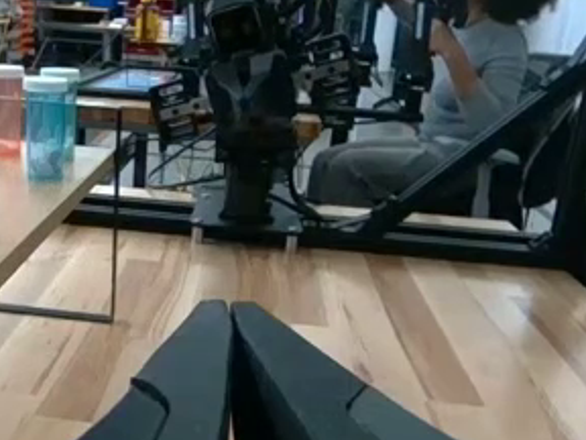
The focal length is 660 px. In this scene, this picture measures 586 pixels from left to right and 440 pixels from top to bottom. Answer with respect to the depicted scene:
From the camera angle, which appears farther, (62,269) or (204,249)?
(204,249)

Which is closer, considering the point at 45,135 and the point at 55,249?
the point at 45,135

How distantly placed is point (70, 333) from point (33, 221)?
0.21m

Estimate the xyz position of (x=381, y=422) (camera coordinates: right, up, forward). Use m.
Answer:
(0.008, -0.020, 0.068)

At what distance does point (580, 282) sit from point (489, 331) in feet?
0.69

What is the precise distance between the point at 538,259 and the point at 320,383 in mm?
768

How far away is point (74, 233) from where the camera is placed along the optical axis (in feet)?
2.42

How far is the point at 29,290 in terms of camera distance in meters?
0.57

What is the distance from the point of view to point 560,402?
51.4 cm

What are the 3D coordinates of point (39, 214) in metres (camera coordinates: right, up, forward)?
(-0.132, 0.003, 0.327)

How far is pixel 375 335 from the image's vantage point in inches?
22.83

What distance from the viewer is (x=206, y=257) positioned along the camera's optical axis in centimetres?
70.7

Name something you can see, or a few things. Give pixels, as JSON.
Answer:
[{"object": "person", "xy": [481, 31]}]

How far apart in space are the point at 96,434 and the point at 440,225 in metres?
0.81

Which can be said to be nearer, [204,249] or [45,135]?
[45,135]

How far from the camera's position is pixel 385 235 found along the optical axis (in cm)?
79.7

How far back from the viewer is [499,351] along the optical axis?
58.2 cm

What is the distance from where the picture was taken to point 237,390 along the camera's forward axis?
0.291 ft
